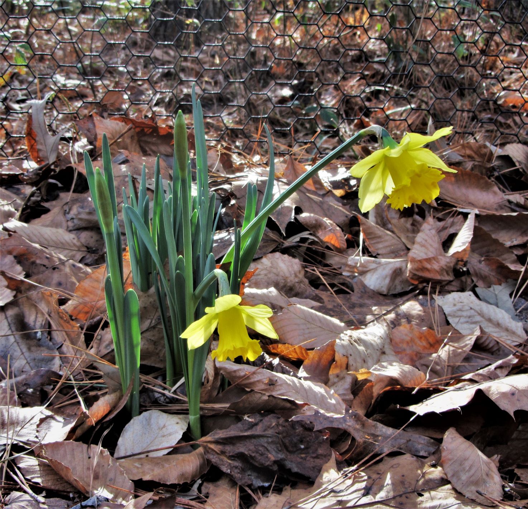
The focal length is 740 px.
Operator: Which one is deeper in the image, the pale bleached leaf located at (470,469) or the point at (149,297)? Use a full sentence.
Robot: Of the two, the point at (149,297) and the pale bleached leaf located at (470,469), the farther is the point at (149,297).
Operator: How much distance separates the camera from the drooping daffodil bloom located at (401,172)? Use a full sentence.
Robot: The drooping daffodil bloom located at (401,172) sits 48.4 cm from the camera.
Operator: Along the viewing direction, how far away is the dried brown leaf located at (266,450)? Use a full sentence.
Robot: From the look of it, the dried brown leaf located at (266,450) is 53.4 cm from the camera.
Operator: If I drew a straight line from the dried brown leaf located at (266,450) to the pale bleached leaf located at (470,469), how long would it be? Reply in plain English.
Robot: Straight-line distance, the dried brown leaf located at (266,450) to the pale bleached leaf located at (470,469): 14.6 cm.
